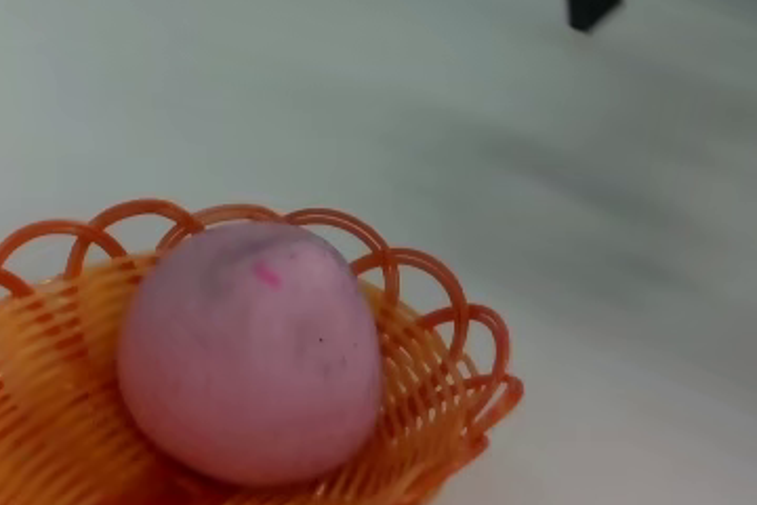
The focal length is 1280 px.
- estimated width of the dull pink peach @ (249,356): 6 cm.
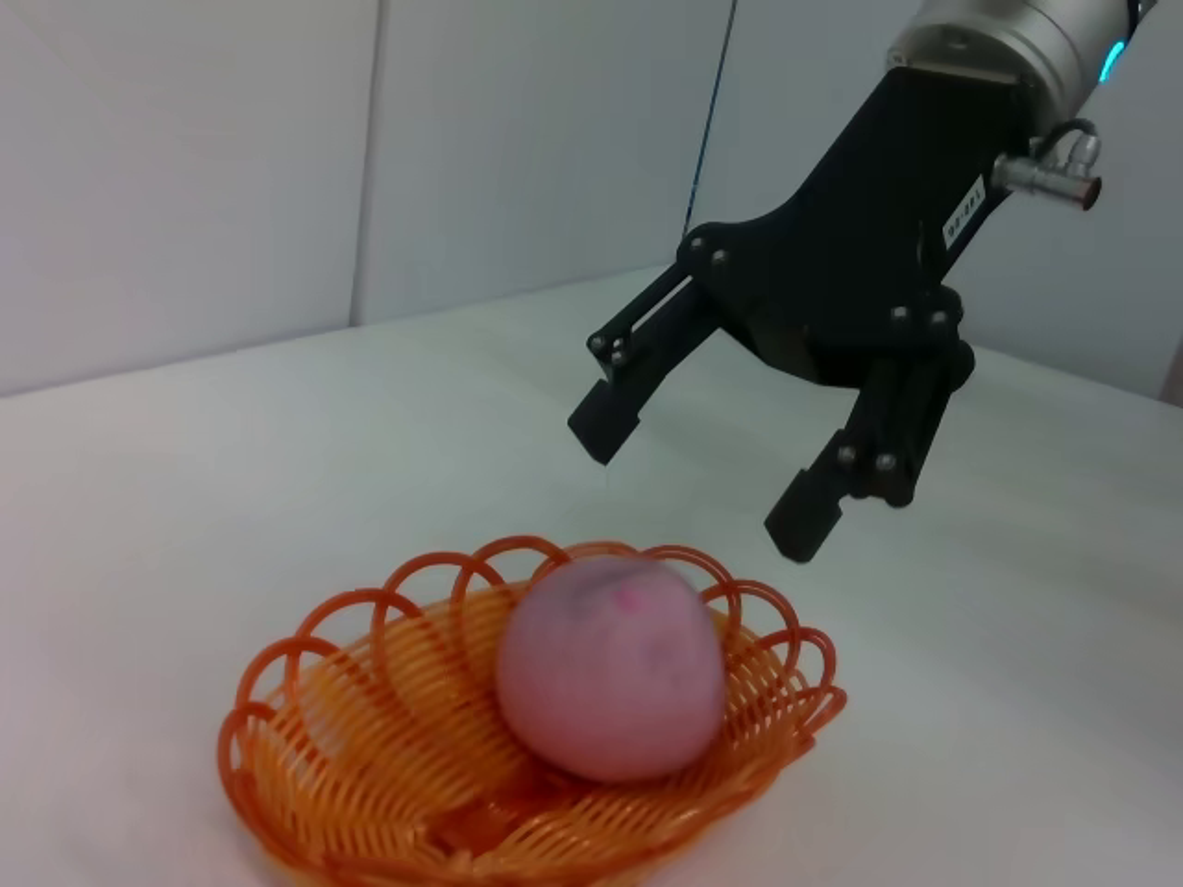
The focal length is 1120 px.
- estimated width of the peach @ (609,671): 6 cm.
